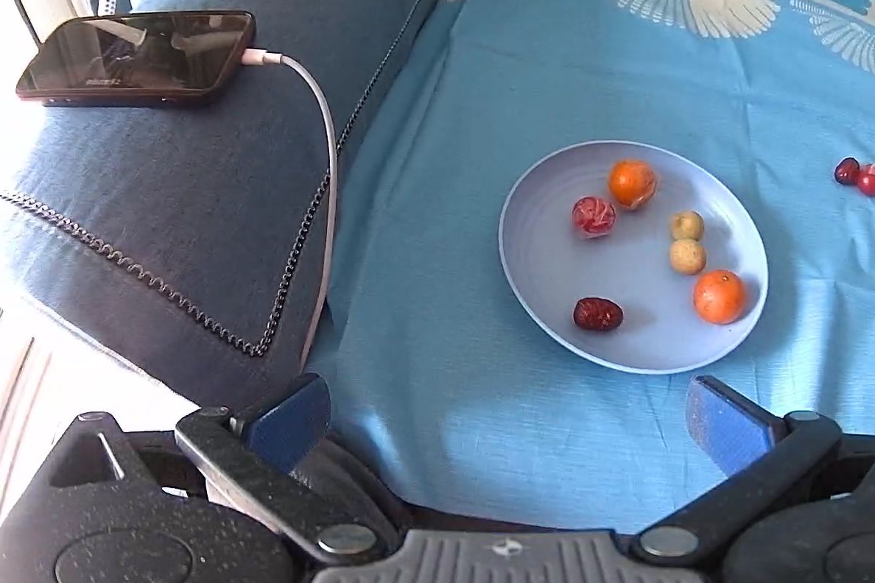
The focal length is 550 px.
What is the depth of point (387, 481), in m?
0.305
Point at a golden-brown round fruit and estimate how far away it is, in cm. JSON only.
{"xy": [689, 258], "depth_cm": 38.4}
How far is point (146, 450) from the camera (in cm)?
8.1
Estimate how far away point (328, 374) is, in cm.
32.4
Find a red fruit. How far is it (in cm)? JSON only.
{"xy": [873, 179], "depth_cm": 44.9}
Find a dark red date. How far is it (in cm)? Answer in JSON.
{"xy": [594, 312], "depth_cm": 35.4}
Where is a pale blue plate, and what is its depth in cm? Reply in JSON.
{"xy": [554, 265], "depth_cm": 38.7}
